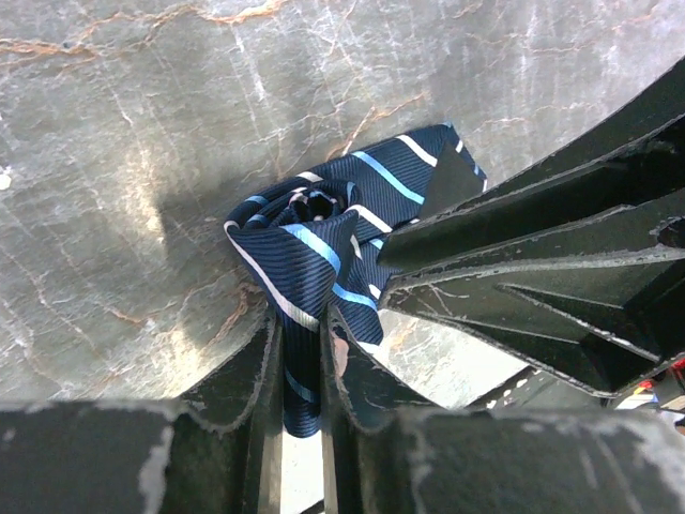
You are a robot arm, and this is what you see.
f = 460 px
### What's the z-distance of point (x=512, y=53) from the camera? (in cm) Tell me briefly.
It's roughly 23.4 centimetres from the lens.

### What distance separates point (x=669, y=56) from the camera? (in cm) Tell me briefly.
Estimated at 35.5 centimetres.

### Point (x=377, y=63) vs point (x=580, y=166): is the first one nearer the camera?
No.

